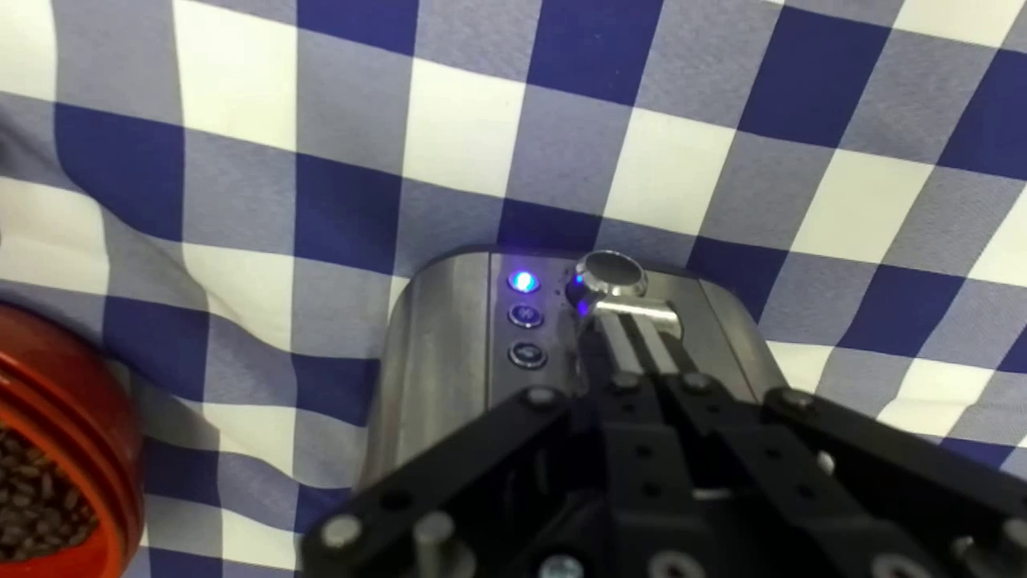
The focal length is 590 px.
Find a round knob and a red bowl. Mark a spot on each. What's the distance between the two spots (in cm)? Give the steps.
Round knob: pixel (607, 271), depth ~ 19.3 cm
Red bowl: pixel (66, 406), depth ~ 21.2 cm
Offset across the image ~ 19.8 cm
Depth offset = 21.2 - 19.3 = 1.9 cm
Straight-line distance = sqrt(offset across the image**2 + depth offset**2) = sqrt(19.8**2 + 1.9**2) = 19.9 cm
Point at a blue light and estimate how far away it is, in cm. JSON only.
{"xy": [522, 279], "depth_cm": 20.9}
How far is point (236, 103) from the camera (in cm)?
21.6
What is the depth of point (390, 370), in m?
0.195
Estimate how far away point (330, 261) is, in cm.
24.6
